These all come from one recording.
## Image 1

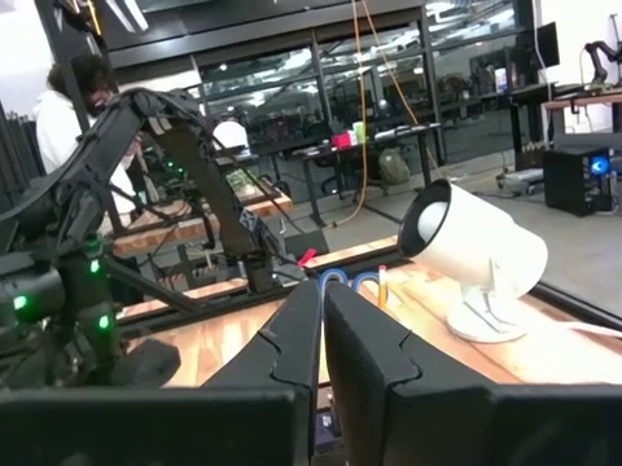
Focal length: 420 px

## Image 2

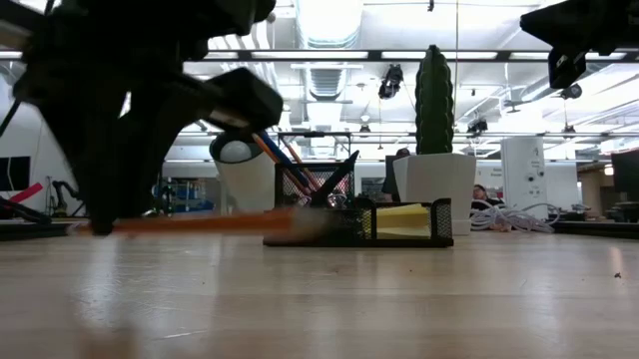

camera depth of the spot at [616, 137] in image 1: 3.13 m.
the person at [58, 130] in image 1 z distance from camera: 1.79 m.
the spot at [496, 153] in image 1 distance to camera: 4.92 m.
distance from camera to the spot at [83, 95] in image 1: 1.90 m.
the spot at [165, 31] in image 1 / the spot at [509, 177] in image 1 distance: 3.85 m.
